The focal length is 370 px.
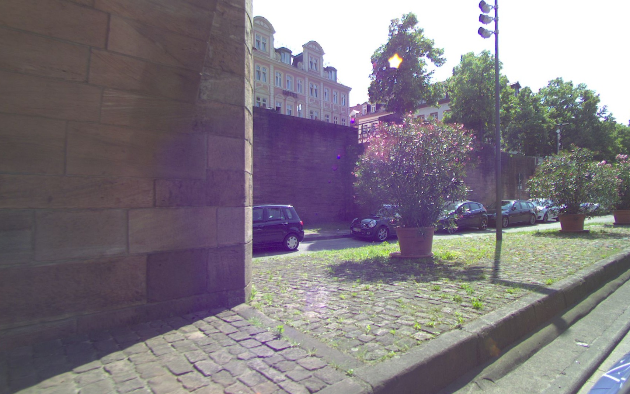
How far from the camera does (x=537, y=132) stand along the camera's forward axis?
37.3m

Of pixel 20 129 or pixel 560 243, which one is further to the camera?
pixel 560 243

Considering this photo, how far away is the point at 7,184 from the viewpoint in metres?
2.57

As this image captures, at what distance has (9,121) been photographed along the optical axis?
2503 mm

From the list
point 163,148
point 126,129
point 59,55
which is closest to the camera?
point 59,55

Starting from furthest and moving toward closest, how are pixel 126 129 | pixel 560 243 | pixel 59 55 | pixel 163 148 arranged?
1. pixel 560 243
2. pixel 163 148
3. pixel 126 129
4. pixel 59 55

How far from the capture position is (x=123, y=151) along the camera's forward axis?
9.88ft

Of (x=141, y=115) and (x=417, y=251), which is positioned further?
(x=417, y=251)

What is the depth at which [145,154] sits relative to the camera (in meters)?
3.11

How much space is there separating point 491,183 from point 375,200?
20.6 metres

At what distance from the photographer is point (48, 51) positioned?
246 cm

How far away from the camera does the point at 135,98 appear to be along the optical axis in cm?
289

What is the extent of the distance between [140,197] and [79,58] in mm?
1102

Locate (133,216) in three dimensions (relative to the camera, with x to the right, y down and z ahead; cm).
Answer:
(-152, 16, 308)

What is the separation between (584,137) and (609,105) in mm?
4247

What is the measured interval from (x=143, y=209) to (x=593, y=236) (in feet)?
38.0

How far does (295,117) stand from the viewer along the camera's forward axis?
63.0ft

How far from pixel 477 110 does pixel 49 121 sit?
3083 cm

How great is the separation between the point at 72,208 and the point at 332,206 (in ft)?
59.5

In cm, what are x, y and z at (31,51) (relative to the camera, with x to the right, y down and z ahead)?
(-185, -91, 241)

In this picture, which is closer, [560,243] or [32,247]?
[32,247]

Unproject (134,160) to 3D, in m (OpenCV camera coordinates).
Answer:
(-1.52, -0.29, 3.11)

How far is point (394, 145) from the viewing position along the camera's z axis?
25.4 feet
